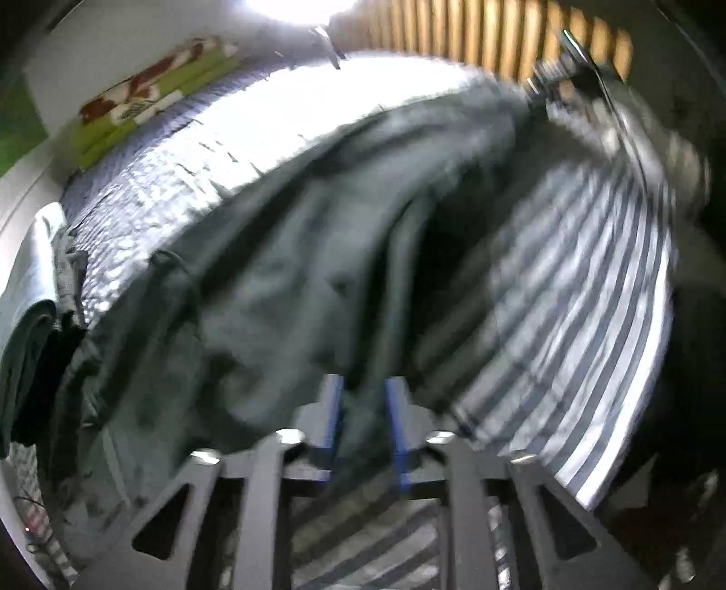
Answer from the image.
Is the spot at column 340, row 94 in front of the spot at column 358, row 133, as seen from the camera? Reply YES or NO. NO.
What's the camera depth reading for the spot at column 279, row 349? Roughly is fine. Its depth is about 169 mm.
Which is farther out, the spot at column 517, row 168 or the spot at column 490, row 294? The spot at column 517, row 168 is deeper.
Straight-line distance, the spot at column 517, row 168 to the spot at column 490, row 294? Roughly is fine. Around 194 mm, point to point.
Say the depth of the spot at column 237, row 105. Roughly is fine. The spot at column 237, row 105 sits about 470 mm away.
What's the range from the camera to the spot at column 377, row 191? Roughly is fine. Close to 244 mm.
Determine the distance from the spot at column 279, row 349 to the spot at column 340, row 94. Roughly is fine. 493 mm
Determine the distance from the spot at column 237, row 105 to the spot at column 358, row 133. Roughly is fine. About 425 mm, straight-line.
